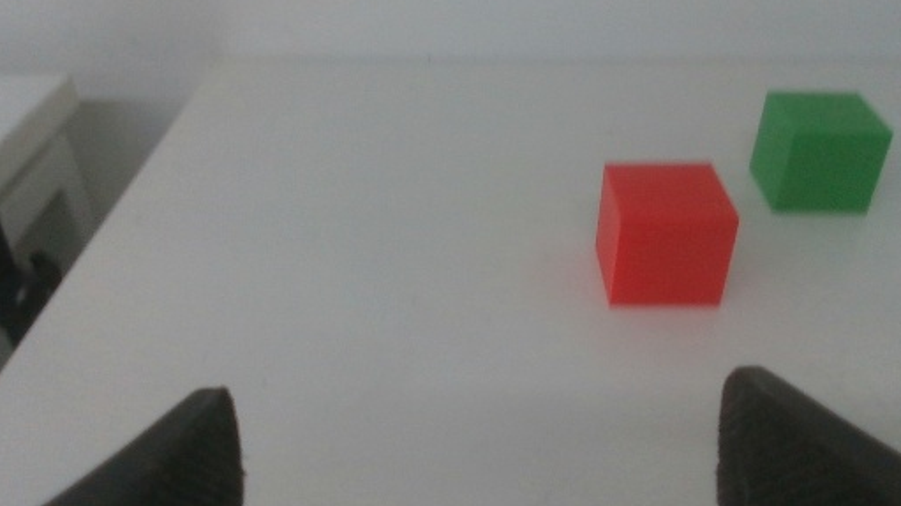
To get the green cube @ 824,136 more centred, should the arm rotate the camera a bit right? yes
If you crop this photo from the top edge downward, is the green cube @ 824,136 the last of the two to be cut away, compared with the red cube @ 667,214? no
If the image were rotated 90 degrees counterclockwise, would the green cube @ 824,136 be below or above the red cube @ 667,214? above
